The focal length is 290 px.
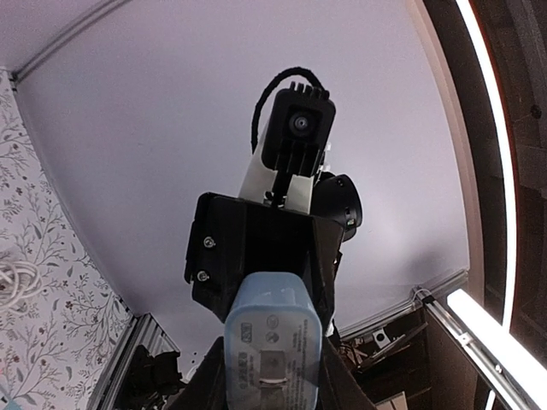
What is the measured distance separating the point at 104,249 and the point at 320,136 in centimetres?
68.7

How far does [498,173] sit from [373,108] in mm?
1855

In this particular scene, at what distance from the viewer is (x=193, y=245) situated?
18.1cm

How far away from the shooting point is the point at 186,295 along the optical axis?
0.71 meters

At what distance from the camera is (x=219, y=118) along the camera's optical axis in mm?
600

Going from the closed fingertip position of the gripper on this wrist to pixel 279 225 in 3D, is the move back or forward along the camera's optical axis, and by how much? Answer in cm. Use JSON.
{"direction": "forward", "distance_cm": 8.7}

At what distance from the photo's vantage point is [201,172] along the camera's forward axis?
629 mm

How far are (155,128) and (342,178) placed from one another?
475mm

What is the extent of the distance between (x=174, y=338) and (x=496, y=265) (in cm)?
250.4

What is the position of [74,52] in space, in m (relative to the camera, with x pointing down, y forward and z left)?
(-0.351, 0.522, 0.465)

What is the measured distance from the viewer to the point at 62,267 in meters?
0.49

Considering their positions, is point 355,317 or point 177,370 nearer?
point 177,370

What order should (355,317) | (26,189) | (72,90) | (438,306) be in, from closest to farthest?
(26,189), (72,90), (438,306), (355,317)

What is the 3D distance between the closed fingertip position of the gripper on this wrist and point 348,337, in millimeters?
799

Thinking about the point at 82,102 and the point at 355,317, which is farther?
the point at 355,317

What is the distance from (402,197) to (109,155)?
0.72 m

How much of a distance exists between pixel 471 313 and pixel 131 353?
2.607ft

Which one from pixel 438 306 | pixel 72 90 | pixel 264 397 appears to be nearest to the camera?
pixel 264 397

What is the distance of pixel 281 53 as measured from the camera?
0.57 meters

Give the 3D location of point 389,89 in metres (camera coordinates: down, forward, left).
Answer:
(-0.260, 0.610, -0.277)

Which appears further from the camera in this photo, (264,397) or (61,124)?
(61,124)

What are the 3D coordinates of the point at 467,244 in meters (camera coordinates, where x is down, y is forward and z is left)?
(0.136, 0.752, -0.607)

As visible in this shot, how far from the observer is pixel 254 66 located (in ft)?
1.89

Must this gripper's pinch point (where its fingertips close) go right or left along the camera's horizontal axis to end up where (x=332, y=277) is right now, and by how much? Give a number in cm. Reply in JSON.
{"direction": "right", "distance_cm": 2.8}

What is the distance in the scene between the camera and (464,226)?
73.1 cm

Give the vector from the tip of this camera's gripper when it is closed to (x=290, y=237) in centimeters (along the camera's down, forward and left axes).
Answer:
(-2.9, 8.9, -1.2)

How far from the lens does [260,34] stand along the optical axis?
0.56 meters
